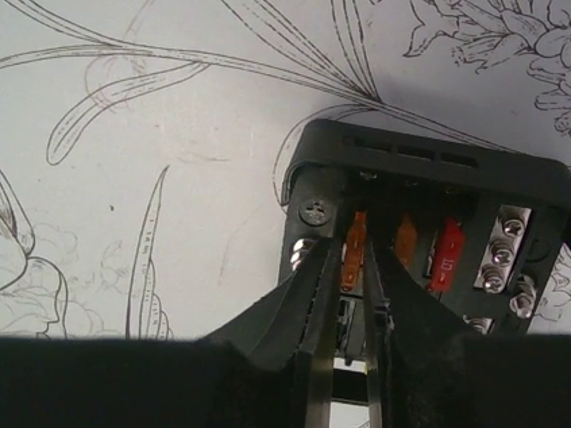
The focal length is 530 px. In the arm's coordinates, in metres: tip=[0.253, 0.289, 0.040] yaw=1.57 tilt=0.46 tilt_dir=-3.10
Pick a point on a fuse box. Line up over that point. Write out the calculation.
Fuse box: pixel (436, 159)
Going straight down, the gripper lands at: (339, 250)
Offset right in the image ≈ 0.028 m
Offset up in the image ≈ 0.022 m
Image right, in the arm's axes = (cos(yaw), sin(yaw)) = (cos(1.57), sin(1.57)) = (0.001, 1.000)
Image up, in the arm's axes = (-sin(yaw), cos(yaw)) = (-1.000, 0.001)
Move = offset right * image right + offset up * image up = 0.028 * (0.001, 1.000) + 0.022 * (-1.000, 0.001) = (-0.022, 0.028) m
Goal = tip + move = (0.253, 0.289) + (-0.022, 0.028) = (0.231, 0.317) m
Distance to move = sqrt((-0.022)^2 + 0.028^2) = 0.036 m
Lined up to begin with (within 0.02 m)? 0.036 >= 0.02, so no
